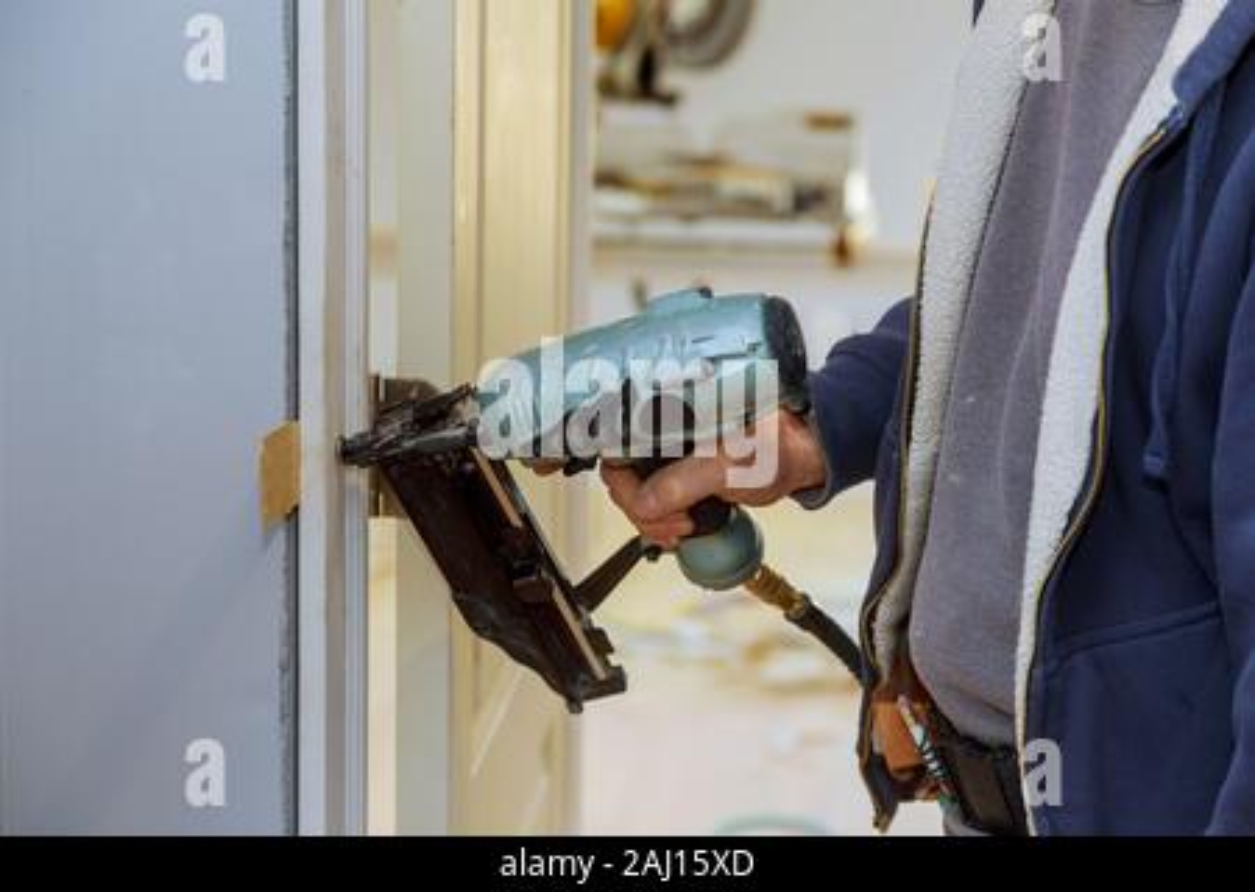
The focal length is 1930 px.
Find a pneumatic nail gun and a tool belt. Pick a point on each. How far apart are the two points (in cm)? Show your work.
Pneumatic nail gun: pixel (581, 430), depth ≈ 108.2 cm
Tool belt: pixel (946, 759), depth ≈ 108.6 cm
Difference across the image ≈ 27.6 cm
Depth difference = 108.6 − 108.2 = 0.4 cm
Distance = √(difference across the image² + depth difference²) = √(27.6² + 0.4²) = 27.6 cm
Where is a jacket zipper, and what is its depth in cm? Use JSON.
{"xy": [1100, 455], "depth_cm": 91.9}
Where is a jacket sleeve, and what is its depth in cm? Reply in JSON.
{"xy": [857, 402], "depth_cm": 118.2}
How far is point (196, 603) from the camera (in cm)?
103.6
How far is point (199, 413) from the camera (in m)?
1.022
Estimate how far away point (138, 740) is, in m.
1.044
